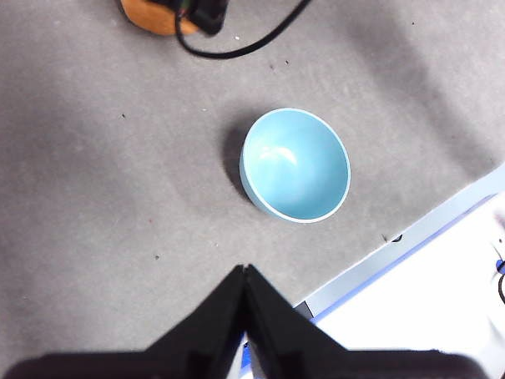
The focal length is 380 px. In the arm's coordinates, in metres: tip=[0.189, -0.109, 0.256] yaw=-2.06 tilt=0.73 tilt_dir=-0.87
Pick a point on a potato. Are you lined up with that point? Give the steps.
Potato: pixel (150, 18)
Spot straight below the gripper: (159, 313)
Error right in the image ≈ -0.031 m
Error up in the image ≈ 0.285 m
Image right, in the arm's axes = (cos(yaw), sin(yaw)) = (cos(-2.06), sin(-2.06)) = (-0.470, -0.883)
Image up, in the arm's axes = (-sin(yaw), cos(yaw)) = (0.883, -0.470)
Move = error right · image right + error up · image up = -0.031 · (-0.470, -0.883) + 0.285 · (0.883, -0.470) = (0.266, -0.107) m
New position = tip + move = (0.189, -0.109) + (0.266, -0.107) = (0.455, -0.216) m
Length of the move = √(0.266² + (-0.107)²) = 0.287 m
Lined up (within 0.02 m)? 0.287 ≥ 0.02, so no
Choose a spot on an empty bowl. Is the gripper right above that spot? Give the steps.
Empty bowl: pixel (295, 164)
Spot straight below the gripper: (159, 313)
Error right in the image ≈ 0.140 m
Error up in the image ≈ 0.162 m
Image right, in the arm's axes = (cos(yaw), sin(yaw)) = (cos(-2.06), sin(-2.06)) = (-0.470, -0.883)
Image up, in the arm's axes = (-sin(yaw), cos(yaw)) = (0.883, -0.470)
Move = error right · image right + error up · image up = 0.140 · (-0.470, -0.883) + 0.162 · (0.883, -0.470) = (0.077, -0.200) m
New position = tip + move = (0.189, -0.109) + (0.077, -0.200) = (0.266, -0.309) m
Length of the move = √(0.077² + (-0.200)²) = 0.214 m
Lined up (within 0.02 m)? 0.214 ≥ 0.02, so no
